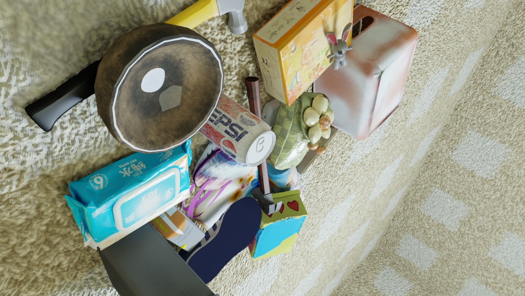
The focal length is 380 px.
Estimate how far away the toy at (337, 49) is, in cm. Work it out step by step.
Edges: (345, 25), (346, 65)
Physical size ≈ 7.2 cm
Size in the image = √((346 - 345)² + (65 - 25)²) = 40 px
Distance = focal length · physical size / size in the image = 380 · 7.2 / 40 = 68.4 cm
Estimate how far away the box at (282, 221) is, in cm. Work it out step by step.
Edges: (296, 189), (263, 258)
Physical size ≈ 19.6 cm
Size in the image = √((296 - 263)² + (258 - 189)²) = 76 px
Distance = focal length · physical size / size in the image = 380 · 19.6 / 76 = 98.0 cm
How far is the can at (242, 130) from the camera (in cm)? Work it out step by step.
Edges: (210, 115), (269, 154)
Physical size ≈ 11.7 cm
Size in the image = √((269 - 210)² + (154 - 115)²) = 71 px
Distance = focal length · physical size / size in the image = 380 · 11.7 / 71 = 62.6 cm
